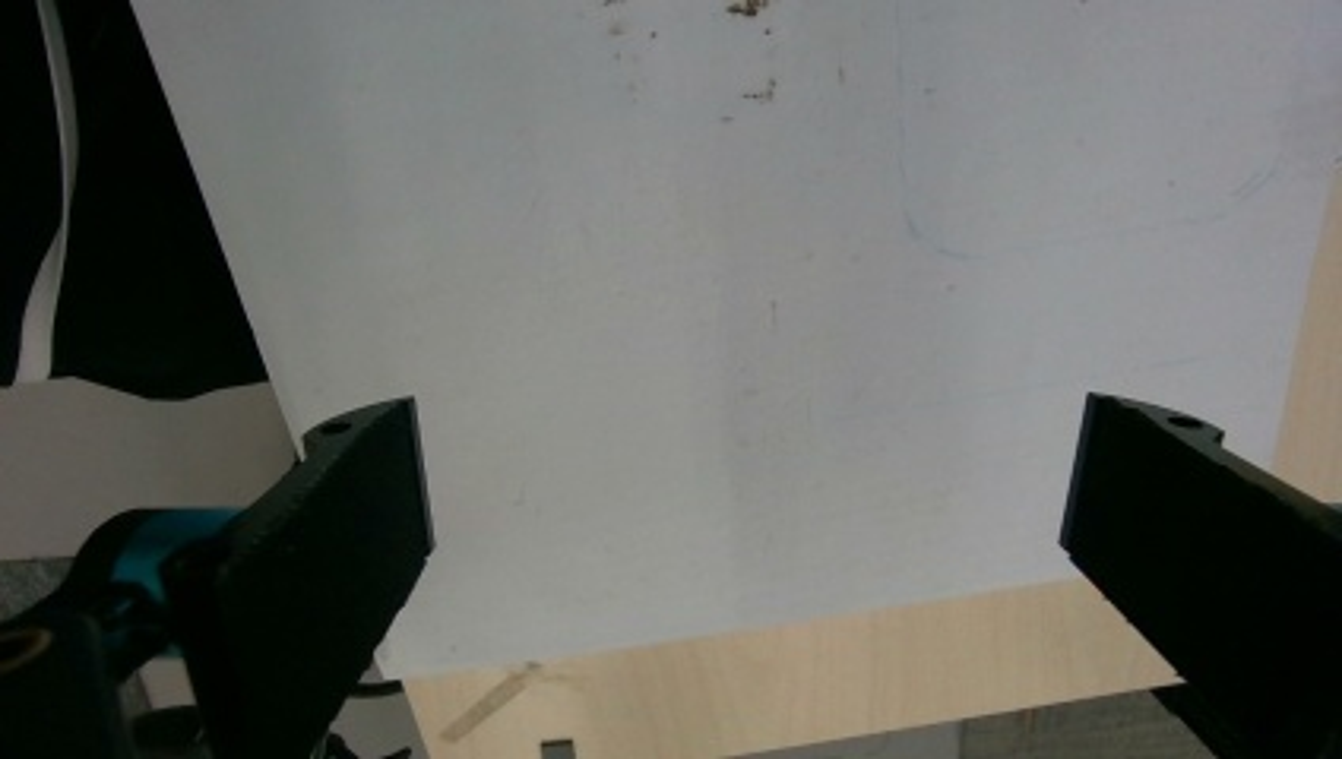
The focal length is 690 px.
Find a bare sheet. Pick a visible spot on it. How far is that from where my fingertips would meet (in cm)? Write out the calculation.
Where the fingertips would meet: at (724, 419), depth ≈ 11.2 cm
Bare sheet: at (745, 317), depth ≈ 32.3 cm
Forward = object depth − fingertip depth = 32.3 − 11.2 = 21.1 cm
Right of the fingertips ≈ 2.6 cm
Down from the fingertips ≈ -3.5 cm
Total distance = √(forward² + right² + down²) = √(21.1² + 2.6² + (-3.5)²) = 21.5 cm
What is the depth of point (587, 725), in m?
0.426
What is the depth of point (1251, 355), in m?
0.351
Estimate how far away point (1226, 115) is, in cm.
30.6
